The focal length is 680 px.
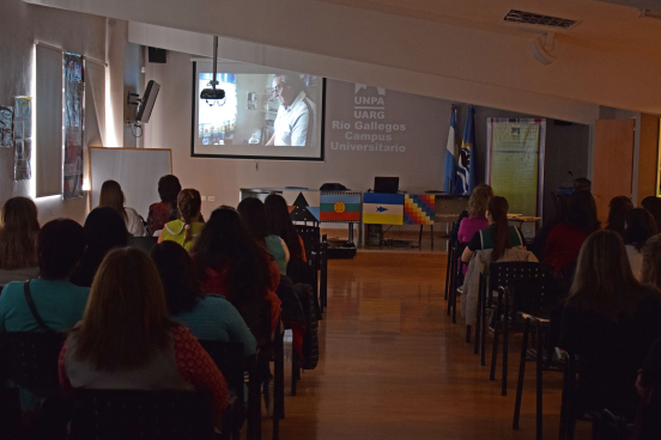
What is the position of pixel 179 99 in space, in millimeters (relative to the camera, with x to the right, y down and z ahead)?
(-2977, -2364, 13392)

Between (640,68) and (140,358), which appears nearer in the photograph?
(140,358)

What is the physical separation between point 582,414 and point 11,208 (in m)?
2.80

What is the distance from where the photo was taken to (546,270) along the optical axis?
4.45 meters

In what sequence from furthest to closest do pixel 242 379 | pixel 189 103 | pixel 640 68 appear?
pixel 189 103
pixel 640 68
pixel 242 379

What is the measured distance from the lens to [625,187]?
8.78 metres

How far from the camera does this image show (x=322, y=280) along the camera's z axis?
21.2 feet

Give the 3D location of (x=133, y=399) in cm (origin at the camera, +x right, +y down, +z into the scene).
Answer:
(-55, 50, 188)

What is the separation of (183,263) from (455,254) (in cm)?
424

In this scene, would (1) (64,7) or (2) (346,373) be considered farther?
(1) (64,7)

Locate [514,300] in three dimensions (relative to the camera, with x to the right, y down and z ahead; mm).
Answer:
(1111, 489, 4110)

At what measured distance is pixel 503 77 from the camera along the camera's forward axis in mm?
7460

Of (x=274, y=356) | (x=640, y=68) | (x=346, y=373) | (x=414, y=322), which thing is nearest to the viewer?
(x=274, y=356)

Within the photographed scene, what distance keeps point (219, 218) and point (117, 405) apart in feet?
4.39

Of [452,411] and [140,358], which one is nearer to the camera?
[140,358]

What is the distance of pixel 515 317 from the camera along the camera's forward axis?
441 centimetres

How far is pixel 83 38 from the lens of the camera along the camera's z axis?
8.63 metres

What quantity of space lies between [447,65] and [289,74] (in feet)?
20.3

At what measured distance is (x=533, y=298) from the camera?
412 centimetres

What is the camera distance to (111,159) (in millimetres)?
9021

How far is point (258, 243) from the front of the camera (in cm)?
336

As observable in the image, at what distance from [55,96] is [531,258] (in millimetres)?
5558

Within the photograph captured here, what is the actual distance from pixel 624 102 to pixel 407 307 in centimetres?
345
